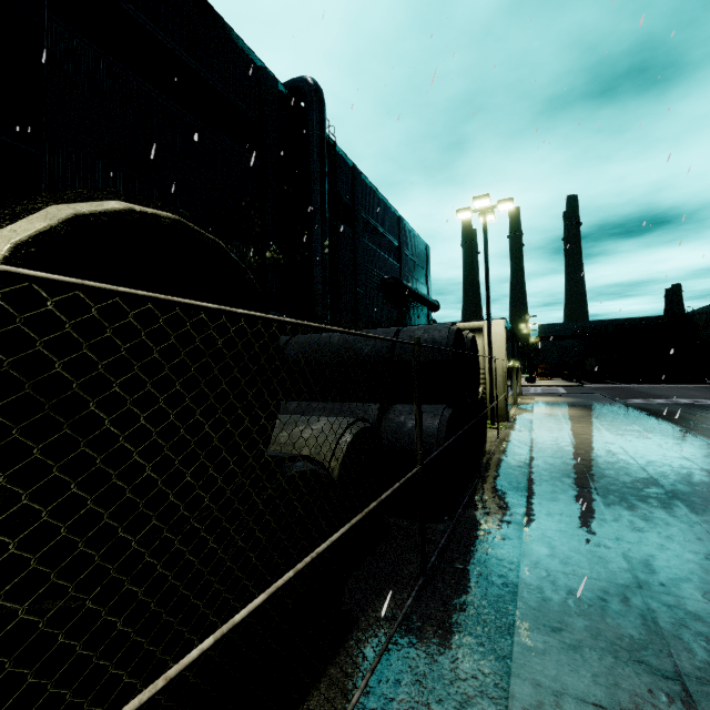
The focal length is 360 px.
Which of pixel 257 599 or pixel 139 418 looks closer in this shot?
pixel 257 599

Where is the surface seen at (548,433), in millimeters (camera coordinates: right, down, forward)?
(7362, 2974, 13500)

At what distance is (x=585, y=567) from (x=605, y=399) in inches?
1024

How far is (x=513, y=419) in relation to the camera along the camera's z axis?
59.2 feet

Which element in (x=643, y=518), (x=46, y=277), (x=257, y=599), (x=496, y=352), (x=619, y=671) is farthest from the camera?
(x=496, y=352)

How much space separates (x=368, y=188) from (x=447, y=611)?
24.2 metres

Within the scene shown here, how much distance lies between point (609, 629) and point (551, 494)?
3.94m

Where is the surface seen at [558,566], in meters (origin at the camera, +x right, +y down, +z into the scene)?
(2.60, 2.70, 4.54)

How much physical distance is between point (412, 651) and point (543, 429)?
507 inches

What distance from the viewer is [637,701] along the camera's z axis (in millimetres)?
2695

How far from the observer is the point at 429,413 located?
6.88 meters

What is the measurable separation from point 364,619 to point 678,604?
335 cm

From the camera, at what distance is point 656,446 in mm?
10938

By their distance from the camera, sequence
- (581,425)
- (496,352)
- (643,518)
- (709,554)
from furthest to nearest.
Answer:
1. (496,352)
2. (581,425)
3. (643,518)
4. (709,554)

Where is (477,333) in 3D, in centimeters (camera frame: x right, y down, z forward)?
(625, -110, 1809)

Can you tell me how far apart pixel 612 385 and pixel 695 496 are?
161ft

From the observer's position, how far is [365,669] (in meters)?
3.22

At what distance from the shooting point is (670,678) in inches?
114

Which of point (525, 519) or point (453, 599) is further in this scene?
point (525, 519)

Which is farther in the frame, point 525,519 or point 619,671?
point 525,519

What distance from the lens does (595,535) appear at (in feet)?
17.5

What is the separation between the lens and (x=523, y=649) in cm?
322

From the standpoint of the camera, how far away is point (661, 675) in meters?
2.92
